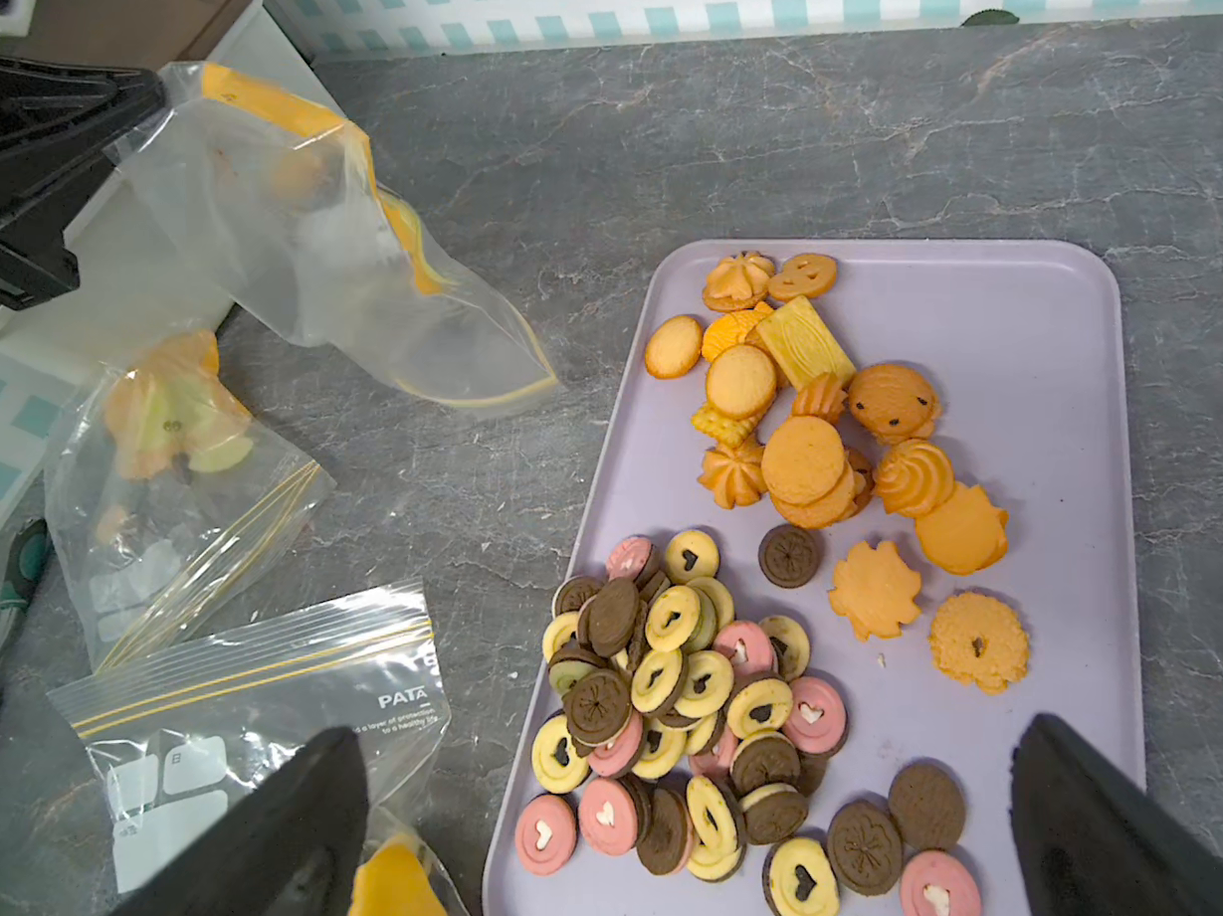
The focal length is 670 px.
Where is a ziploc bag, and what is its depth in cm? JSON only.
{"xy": [180, 494], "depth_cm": 49.8}
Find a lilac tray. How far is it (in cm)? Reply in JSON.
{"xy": [996, 315], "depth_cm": 38.3}
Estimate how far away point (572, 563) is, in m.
0.38
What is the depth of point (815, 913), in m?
0.28
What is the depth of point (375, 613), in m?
0.32
